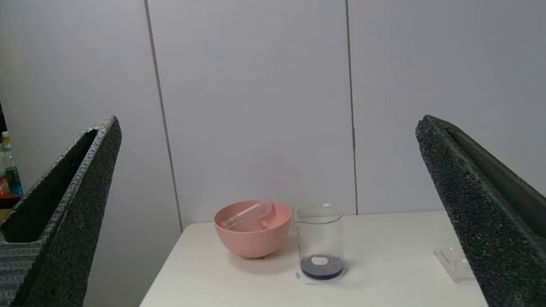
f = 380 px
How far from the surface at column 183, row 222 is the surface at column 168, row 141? Best guess: 20.4 cm.
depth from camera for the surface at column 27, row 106 Depth: 80.8 cm.
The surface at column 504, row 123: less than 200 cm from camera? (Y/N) Y
